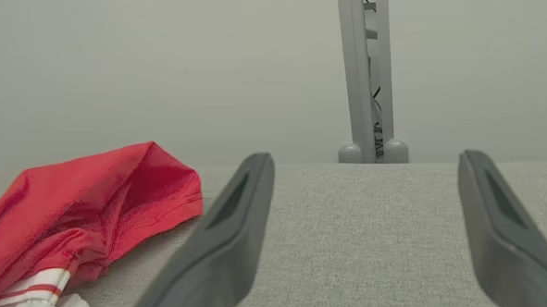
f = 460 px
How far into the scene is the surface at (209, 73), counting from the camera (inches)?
That's 28.4in.

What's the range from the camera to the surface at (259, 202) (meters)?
I'd estimate 0.099m.

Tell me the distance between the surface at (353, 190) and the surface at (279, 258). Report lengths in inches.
Close to 3.9in.

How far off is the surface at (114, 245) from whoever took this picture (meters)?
0.335m.

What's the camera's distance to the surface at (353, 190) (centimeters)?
Around 38.5cm.

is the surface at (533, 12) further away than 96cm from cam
Nope.

